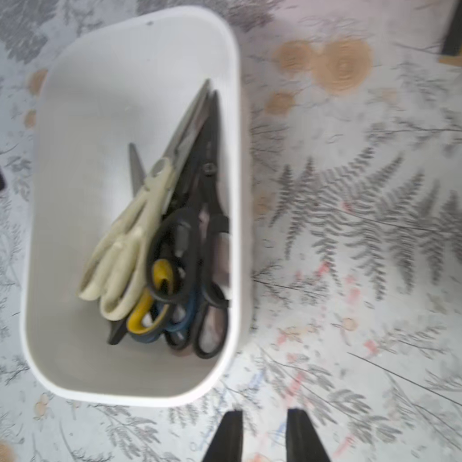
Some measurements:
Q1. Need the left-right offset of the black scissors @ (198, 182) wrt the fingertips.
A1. That's 5.4 centimeters to the left.

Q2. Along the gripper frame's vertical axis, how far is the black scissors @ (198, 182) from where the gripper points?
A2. You'd move 3.0 centimeters up.

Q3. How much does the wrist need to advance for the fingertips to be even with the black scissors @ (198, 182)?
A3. That'd be 17.3 centimeters.

